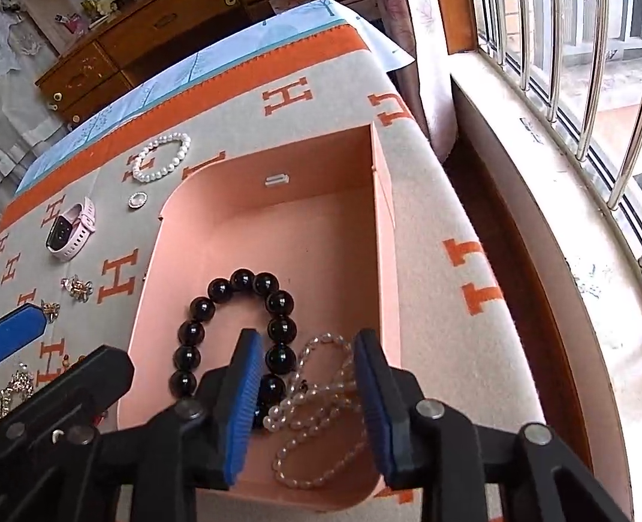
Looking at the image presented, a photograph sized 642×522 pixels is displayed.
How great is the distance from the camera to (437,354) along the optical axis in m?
0.16

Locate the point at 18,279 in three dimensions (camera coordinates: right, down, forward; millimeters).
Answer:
(-380, 29, 347)

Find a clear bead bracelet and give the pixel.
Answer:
[324,407]

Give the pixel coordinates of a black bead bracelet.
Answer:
(214, 299)

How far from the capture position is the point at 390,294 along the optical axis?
15.5 cm

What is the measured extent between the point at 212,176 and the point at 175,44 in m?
1.12

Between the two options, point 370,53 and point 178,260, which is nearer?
point 178,260

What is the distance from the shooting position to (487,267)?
177 millimetres

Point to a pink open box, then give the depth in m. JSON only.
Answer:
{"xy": [318, 215], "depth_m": 0.222}

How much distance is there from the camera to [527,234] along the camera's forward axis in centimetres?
65.9

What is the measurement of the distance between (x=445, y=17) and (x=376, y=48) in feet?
1.35

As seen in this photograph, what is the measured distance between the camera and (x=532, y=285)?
2.355 ft

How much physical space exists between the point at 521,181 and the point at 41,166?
914 millimetres

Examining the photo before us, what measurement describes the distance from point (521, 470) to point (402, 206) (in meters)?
0.17

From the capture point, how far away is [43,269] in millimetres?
329

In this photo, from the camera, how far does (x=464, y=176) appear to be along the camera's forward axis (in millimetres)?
957

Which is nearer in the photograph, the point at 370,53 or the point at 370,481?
the point at 370,481

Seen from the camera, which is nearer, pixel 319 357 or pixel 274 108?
pixel 319 357

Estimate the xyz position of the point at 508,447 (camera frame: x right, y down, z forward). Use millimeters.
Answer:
(44, 43, 69)

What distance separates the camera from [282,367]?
17.2 cm
